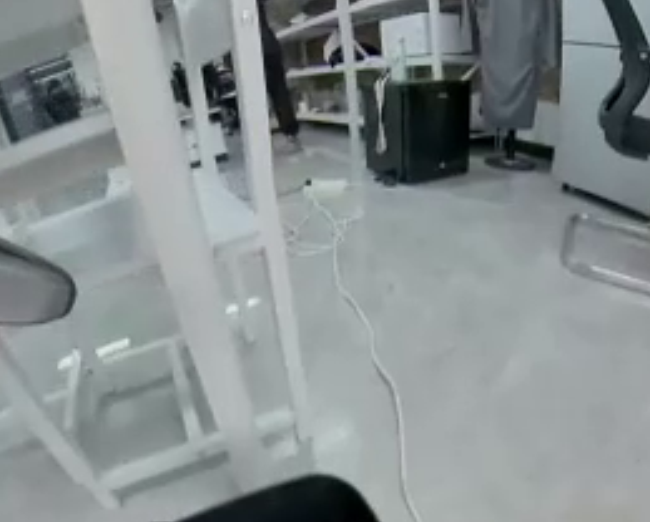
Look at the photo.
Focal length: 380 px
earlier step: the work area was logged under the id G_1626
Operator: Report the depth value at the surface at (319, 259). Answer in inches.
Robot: 51.0
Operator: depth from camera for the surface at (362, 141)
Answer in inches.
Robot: 126.7
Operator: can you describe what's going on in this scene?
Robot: it's an indoor workspace with a smooth grey floor and white frames on the left. a white cable runs across the floor, and further back there are shelves, a dark boxy item and a grey garment on a stand. someone's legs are partly visible near the shelves.
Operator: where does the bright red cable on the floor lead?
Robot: the cable is white, not red; it leads to a white power strip-like object
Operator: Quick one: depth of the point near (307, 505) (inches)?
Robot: 12.9
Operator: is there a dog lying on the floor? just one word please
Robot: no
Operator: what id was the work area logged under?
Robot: the work area was logged under G_1626.
